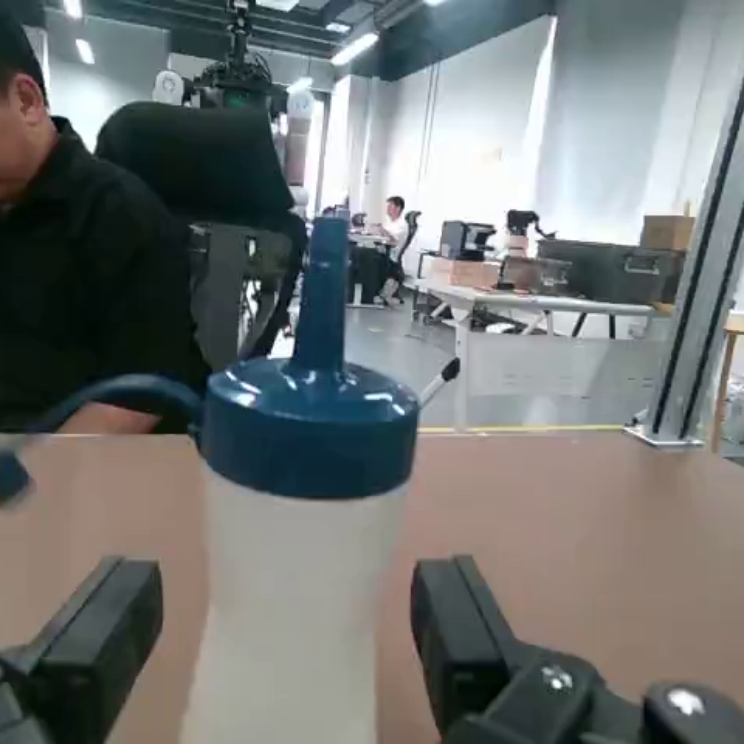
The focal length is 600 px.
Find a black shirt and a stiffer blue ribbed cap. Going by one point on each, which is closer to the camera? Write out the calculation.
Black shirt: at (61, 290), depth ~ 75.9 cm
Stiffer blue ribbed cap: at (312, 425), depth ~ 11.8 cm
Compare the depths: 11.8 < 75.9
Closer to the camera: stiffer blue ribbed cap
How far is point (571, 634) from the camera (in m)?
0.312
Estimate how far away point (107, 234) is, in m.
0.747
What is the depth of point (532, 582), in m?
0.358
